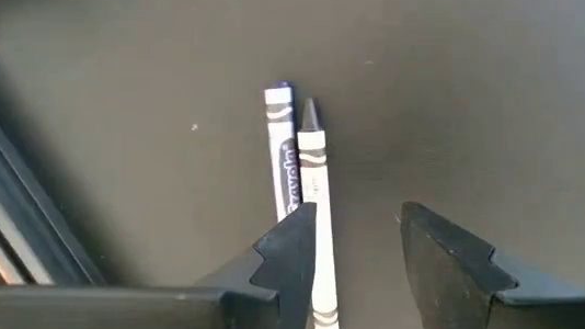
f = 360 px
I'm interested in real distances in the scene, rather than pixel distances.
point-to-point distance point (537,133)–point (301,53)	3.1 inches.
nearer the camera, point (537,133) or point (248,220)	Point (537,133).
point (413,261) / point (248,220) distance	2.8 inches.
